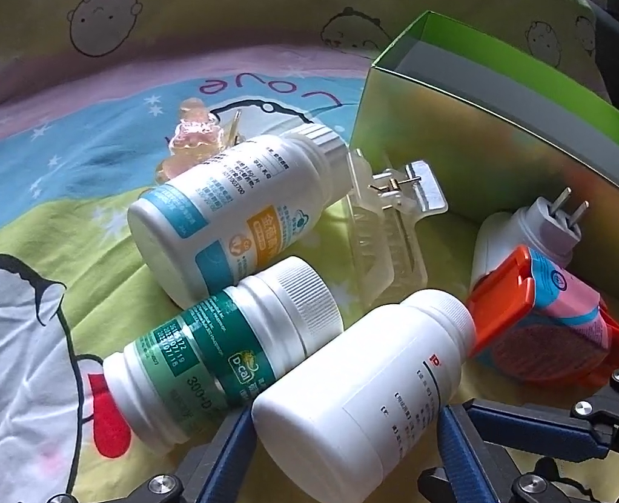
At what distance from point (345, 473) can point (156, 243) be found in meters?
0.10

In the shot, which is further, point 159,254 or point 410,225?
point 410,225

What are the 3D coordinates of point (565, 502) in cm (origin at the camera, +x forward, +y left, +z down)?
(5.3, -5.5, 5.2)

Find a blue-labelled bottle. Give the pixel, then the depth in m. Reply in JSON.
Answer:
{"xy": [242, 216], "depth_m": 0.135}

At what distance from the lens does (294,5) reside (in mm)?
354

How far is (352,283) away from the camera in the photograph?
173 mm

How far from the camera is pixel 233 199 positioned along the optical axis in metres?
0.14

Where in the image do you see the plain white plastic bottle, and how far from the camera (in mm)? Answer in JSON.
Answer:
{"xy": [369, 397], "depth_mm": 93}

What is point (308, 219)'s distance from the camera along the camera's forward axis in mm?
160

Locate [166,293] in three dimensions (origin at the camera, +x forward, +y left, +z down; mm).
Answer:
(159, 65, 17)

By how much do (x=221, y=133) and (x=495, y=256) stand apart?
151mm

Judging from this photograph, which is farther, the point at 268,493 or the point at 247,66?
the point at 247,66

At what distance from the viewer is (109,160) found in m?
0.20

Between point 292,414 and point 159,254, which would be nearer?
point 292,414

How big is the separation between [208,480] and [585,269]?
24.4 centimetres

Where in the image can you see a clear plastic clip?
[393, 228]

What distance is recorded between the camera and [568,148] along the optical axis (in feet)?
1.04

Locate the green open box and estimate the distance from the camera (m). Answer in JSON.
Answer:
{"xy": [533, 155], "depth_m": 0.167}

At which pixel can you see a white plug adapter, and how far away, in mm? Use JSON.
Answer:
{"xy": [527, 234], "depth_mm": 155}

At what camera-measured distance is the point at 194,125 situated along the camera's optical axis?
186mm

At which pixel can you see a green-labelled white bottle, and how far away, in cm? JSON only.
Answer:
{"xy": [224, 355], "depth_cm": 10.7}

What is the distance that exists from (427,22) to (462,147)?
0.20 m

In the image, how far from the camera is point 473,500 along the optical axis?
6.8 cm
